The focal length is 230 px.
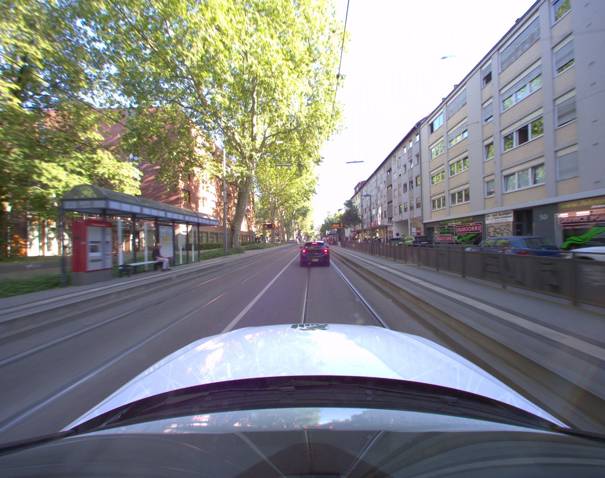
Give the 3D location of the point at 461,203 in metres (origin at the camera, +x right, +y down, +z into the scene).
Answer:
(14.02, -3.03, 20.47)

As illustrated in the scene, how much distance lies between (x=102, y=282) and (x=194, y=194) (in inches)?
1305

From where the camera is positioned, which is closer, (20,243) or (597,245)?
(597,245)

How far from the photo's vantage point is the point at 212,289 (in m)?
7.12

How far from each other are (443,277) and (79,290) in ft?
32.9

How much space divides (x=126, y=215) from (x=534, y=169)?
71.9 ft

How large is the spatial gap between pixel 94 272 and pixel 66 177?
12.7 meters

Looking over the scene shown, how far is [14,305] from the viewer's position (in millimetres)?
4562

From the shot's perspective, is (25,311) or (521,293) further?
(521,293)

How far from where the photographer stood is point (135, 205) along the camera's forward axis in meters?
7.57

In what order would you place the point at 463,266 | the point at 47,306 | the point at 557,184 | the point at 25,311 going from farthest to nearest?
1. the point at 557,184
2. the point at 463,266
3. the point at 47,306
4. the point at 25,311

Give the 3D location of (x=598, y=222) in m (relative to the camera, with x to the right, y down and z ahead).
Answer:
(13.84, -0.73, 10.73)

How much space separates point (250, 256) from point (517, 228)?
1903 cm

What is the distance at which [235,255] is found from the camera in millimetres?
18404

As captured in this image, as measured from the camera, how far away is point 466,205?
778 inches

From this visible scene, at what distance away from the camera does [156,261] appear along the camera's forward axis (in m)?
9.59

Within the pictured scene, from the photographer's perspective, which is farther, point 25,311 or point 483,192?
point 483,192

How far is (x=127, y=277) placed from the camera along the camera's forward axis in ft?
26.7

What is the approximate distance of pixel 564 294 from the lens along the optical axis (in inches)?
161

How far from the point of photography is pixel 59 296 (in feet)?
17.3

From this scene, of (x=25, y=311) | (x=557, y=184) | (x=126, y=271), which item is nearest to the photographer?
(x=25, y=311)

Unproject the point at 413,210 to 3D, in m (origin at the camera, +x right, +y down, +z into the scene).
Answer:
(14.26, -3.57, 30.39)

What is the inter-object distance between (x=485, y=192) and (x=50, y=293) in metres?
23.9
